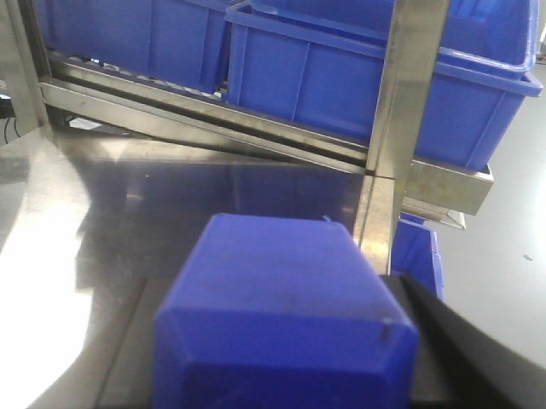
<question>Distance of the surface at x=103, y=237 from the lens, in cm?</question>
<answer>48.9 cm</answer>
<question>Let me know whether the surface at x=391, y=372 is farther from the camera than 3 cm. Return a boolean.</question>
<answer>True</answer>
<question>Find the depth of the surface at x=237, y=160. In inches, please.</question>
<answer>26.4 in</answer>
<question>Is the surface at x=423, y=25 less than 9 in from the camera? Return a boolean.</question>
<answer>False</answer>
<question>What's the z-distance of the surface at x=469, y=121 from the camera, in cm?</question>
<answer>66.5 cm</answer>
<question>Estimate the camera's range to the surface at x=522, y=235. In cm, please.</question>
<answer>176.1 cm</answer>
